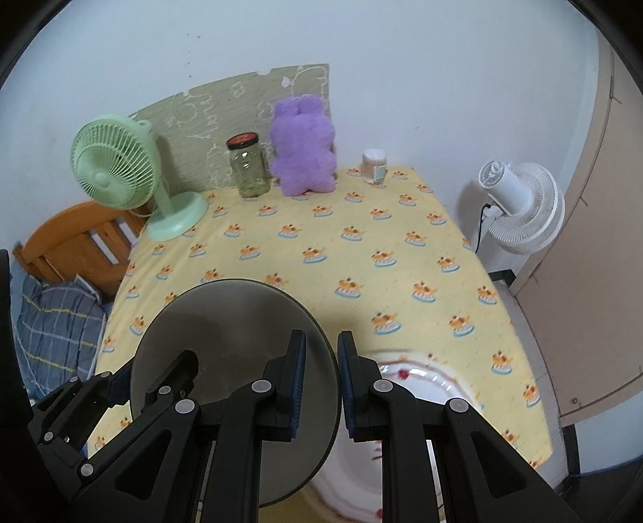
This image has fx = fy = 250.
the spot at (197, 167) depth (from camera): 53.8 cm
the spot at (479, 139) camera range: 53.8 cm
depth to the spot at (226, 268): 41.1 cm
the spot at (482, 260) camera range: 102.3 cm
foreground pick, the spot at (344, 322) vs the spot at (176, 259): the spot at (344, 322)
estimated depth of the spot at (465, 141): 54.7 cm
